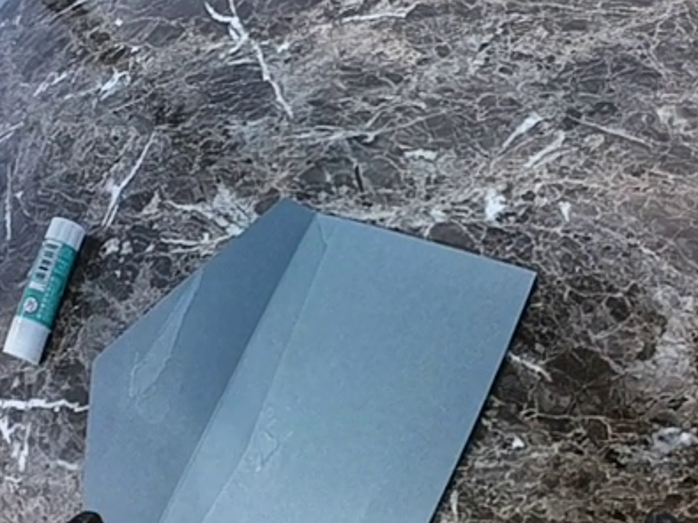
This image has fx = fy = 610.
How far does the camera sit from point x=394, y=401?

9.1 inches

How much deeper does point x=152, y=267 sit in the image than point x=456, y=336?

3.4 inches

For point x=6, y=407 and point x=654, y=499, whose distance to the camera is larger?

point x=6, y=407

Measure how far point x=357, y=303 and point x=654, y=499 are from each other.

5.6 inches

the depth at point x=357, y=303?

10.2 inches

